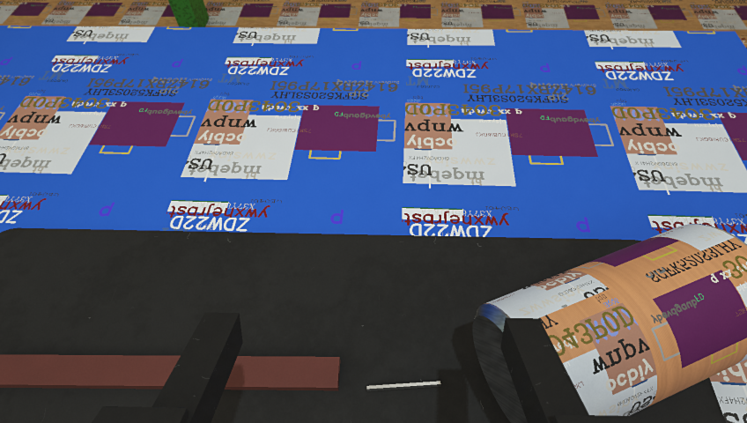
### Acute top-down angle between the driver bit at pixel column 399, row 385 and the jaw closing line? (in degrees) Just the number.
4

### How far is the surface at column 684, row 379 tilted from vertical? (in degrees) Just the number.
22

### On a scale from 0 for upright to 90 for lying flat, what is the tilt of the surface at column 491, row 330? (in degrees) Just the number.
0

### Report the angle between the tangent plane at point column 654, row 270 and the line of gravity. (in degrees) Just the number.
71

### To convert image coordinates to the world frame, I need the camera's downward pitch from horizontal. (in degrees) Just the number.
54

